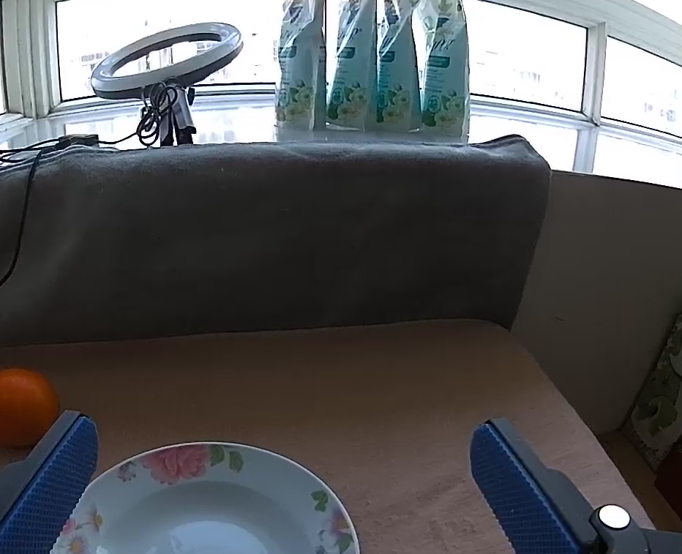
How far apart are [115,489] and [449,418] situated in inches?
10.48

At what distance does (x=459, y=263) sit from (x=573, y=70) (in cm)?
115.4

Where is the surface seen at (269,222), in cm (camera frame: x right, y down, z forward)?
(-6.1, -4.8, 38.4)

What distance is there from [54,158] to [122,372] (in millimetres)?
210

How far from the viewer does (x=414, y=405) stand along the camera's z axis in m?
0.374

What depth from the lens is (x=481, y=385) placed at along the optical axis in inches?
15.70

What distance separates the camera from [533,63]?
3.808ft

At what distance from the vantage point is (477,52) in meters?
1.129

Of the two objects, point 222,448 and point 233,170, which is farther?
point 233,170

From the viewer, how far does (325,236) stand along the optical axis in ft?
1.322

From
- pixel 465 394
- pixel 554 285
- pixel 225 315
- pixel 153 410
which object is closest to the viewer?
pixel 153 410

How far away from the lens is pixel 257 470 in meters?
0.279

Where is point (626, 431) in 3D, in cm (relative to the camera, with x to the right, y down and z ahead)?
(53.0, 27.0, 67.0)

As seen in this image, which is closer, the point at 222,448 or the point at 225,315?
the point at 222,448

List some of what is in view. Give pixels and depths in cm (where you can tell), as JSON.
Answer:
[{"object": "ring light", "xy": [169, 58]}, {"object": "flowered plate", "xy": [315, 512], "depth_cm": 25.1}]

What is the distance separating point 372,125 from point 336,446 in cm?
39.8

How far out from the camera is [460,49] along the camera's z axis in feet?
1.669

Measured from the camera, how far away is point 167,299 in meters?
0.389
